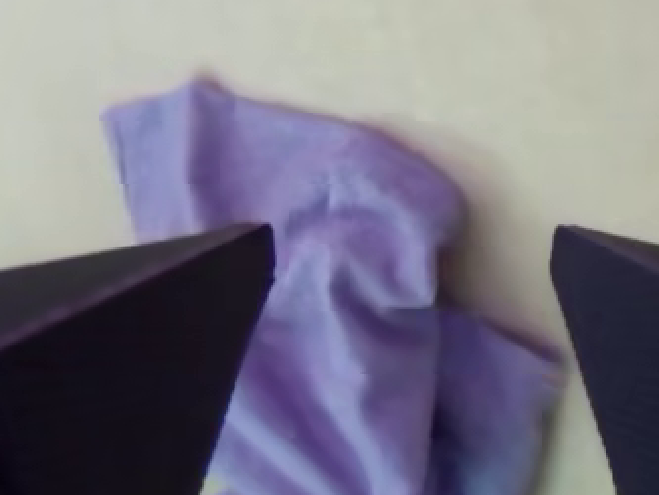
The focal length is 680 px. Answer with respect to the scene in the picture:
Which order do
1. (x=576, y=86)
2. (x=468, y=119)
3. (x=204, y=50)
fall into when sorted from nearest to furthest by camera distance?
(x=576, y=86), (x=468, y=119), (x=204, y=50)

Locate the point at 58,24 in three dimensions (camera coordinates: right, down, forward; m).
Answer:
(-0.167, -0.124, 0.373)

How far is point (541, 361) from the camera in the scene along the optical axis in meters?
0.246

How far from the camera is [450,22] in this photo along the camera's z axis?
0.698ft

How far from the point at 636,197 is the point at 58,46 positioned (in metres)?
0.338

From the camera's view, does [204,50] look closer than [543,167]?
No

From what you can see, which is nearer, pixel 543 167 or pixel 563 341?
pixel 543 167

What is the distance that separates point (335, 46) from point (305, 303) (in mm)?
103

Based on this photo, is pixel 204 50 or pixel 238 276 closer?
pixel 238 276

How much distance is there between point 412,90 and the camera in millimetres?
234

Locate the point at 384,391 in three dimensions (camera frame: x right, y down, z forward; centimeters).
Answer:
(2.1, 5.8, 26.9)

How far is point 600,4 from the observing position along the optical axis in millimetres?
179

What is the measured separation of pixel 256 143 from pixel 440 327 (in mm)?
111

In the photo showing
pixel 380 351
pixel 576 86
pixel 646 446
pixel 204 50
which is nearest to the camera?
pixel 646 446

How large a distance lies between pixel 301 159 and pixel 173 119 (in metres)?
0.088

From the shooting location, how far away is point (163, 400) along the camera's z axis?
7.8cm

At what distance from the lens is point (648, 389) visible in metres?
0.075

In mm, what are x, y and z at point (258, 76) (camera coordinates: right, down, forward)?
(-31, -71, 280)

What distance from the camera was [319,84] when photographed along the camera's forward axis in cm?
26.0

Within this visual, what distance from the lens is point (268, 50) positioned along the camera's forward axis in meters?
0.270

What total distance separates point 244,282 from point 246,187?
0.692ft

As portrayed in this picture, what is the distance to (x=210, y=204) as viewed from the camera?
0.314m

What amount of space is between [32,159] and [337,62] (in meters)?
0.311
